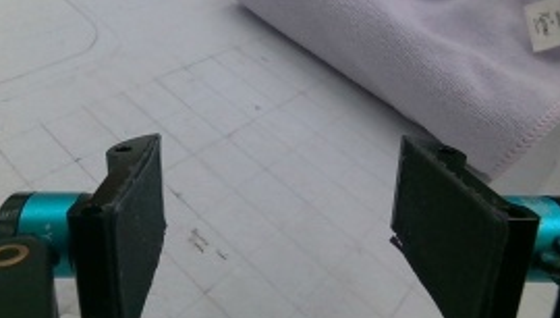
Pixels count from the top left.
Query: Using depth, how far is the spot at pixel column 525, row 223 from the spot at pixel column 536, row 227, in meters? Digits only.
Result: 0.002
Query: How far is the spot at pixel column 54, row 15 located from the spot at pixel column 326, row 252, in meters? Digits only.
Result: 0.184
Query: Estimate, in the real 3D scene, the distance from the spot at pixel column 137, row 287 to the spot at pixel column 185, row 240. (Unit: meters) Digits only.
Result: 0.077
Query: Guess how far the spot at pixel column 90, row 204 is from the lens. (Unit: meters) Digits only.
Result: 0.069
